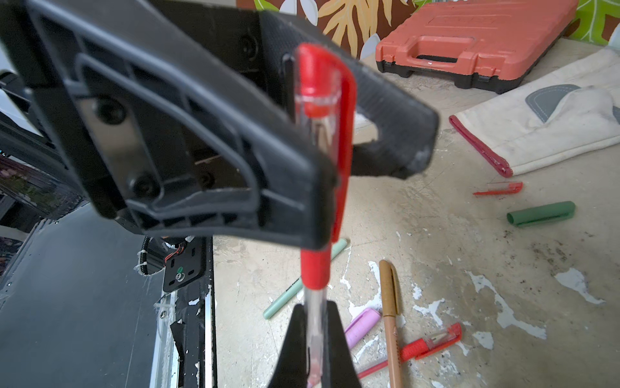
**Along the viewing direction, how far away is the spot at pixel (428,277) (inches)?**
The depth is 9.6 in.

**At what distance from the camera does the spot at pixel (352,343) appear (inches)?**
The depth is 8.9 in.

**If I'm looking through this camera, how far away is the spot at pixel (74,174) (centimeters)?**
It's about 7.1 cm away.

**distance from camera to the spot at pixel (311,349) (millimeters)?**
77 mm from the camera.

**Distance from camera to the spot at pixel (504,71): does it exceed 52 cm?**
no

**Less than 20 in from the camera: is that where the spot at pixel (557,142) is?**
yes

